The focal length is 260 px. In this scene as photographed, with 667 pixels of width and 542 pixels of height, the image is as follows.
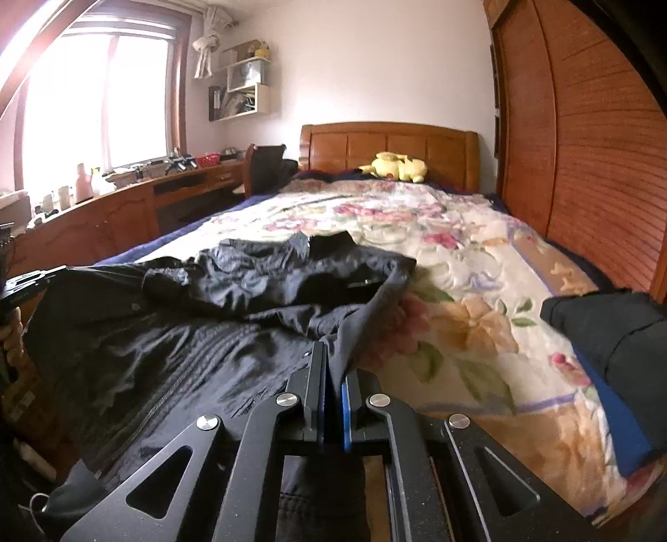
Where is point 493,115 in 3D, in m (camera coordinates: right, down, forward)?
(1.273, -1.301, 1.459)

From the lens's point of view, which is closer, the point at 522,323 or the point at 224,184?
the point at 522,323

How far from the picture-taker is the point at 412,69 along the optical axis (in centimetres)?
148.7

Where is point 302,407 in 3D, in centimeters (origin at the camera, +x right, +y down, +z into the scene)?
(-1.0, 4.1, 7.7)

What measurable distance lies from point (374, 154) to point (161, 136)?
1718 mm

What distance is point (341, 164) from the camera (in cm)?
186.5

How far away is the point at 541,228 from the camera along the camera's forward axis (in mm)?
841

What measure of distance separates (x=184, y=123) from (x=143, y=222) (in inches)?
42.91

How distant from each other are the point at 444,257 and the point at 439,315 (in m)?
0.255

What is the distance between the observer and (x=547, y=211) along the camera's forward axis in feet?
2.569

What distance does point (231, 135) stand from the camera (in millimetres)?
2016

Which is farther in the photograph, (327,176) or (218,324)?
(327,176)

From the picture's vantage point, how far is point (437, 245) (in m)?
0.637

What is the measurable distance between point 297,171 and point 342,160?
35.2 centimetres

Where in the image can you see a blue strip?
(617, 411)

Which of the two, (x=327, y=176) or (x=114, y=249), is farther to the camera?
(x=327, y=176)

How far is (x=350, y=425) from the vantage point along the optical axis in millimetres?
70

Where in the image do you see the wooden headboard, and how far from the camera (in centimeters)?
(387, 146), 177.1 centimeters

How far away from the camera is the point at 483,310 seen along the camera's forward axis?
1.196 ft
